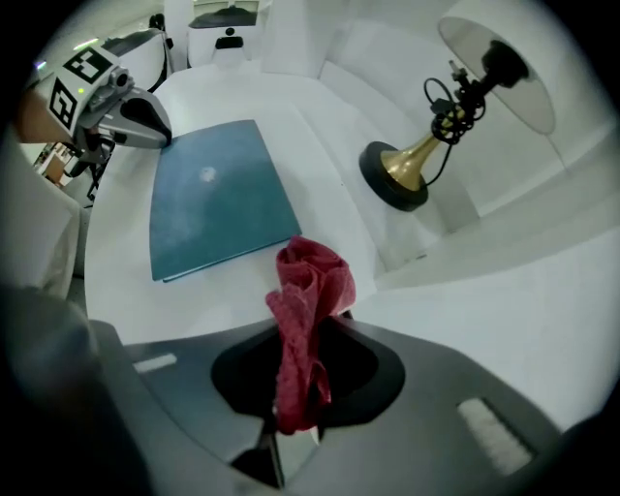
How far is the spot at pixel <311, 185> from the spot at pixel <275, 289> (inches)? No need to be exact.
5 inches
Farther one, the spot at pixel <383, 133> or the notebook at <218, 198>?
the spot at pixel <383, 133>
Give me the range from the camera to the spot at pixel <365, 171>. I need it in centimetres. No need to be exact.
20 centimetres
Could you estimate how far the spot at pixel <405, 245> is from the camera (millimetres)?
181 millimetres
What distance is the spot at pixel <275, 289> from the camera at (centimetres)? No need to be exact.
13 centimetres
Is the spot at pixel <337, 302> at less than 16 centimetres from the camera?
yes
